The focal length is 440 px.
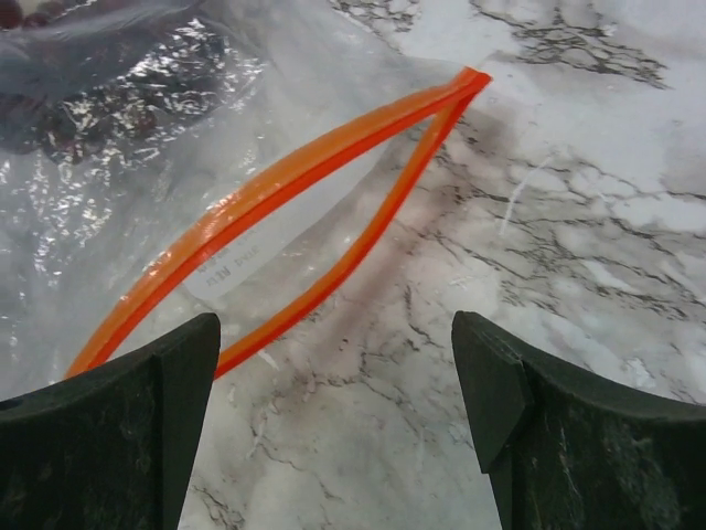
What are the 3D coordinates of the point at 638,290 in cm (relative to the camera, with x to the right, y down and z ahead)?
(10.5, 0.9, 16.0)

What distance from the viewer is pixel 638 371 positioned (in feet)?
0.503

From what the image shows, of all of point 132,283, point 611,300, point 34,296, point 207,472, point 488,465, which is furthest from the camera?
point 34,296

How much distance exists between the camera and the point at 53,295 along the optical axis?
0.904ft

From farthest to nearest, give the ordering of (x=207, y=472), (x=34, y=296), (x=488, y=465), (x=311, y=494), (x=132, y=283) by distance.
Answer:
1. (x=34, y=296)
2. (x=132, y=283)
3. (x=207, y=472)
4. (x=311, y=494)
5. (x=488, y=465)

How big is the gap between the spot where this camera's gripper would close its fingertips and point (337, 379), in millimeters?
54

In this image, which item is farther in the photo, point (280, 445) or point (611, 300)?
point (280, 445)

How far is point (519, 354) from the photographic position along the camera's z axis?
101mm

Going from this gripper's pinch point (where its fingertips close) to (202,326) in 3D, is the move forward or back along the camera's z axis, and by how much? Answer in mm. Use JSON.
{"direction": "back", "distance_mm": 18}

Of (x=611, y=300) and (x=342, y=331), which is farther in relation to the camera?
(x=342, y=331)

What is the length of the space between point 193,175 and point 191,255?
0.133 meters

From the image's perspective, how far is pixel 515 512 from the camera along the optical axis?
0.096 metres

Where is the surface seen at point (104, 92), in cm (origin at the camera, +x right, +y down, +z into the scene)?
(-17.3, -12.1, 29.6)

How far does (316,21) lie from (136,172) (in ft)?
0.478

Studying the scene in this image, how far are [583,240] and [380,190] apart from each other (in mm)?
91

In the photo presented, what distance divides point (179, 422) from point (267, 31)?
0.241 metres

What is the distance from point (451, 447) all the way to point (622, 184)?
124 millimetres

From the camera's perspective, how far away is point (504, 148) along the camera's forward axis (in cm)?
19.2

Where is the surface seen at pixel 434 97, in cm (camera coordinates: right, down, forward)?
(3.1, -6.6, 16.8)

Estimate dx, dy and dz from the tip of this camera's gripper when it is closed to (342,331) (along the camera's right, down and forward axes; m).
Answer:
(0.001, 0.011, 0.049)

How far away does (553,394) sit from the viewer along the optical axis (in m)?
0.079

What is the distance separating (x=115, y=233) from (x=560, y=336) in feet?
0.838

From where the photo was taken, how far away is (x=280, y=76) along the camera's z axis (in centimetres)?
25.2

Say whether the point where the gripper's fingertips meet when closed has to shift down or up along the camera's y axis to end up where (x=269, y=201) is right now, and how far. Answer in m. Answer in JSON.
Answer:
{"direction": "up", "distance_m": 0.040}

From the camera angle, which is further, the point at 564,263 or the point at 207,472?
the point at 207,472

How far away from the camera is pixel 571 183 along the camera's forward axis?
17.8 cm

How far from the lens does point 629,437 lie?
0.185 ft
